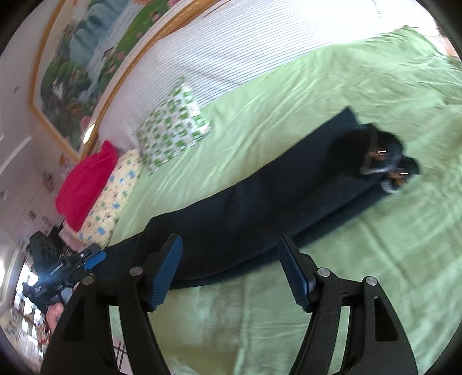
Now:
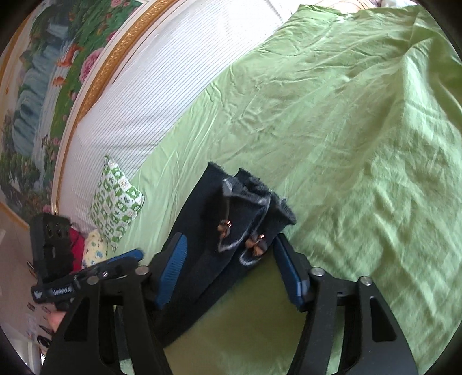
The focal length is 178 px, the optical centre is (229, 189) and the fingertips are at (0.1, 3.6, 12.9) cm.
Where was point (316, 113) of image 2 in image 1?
[423, 114]
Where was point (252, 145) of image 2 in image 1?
[368, 113]
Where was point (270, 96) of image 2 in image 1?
[384, 85]
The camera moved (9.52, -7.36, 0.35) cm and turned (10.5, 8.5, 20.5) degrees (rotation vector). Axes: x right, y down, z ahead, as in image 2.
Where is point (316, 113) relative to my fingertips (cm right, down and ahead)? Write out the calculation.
Match in image 1: (423, 114)
Lens distortion: too large to triangulate
Estimated depth ≈ 15.1 cm
Right of the camera ≈ 8.7 cm
Down from the camera ≈ -7.6 cm
Offset = (right, down, depth) − fingertips = (8.7, -7.6, 15.1) − (0.1, 3.6, 12.9) = (8.6, -11.2, 2.2) cm
Between the fingers? no
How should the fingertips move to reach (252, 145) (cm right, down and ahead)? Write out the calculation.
Match in image 1: (368, 113)
Lens distortion: too large to triangulate
Estimated depth ≈ 21.8 cm
Right of the camera ≈ 2.9 cm
Down from the camera ≈ -5.6 cm
Offset = (right, down, depth) − fingertips = (2.9, -5.6, 21.8) − (0.1, 3.6, 12.9) = (2.8, -9.2, 8.9) cm
Between the fingers? no
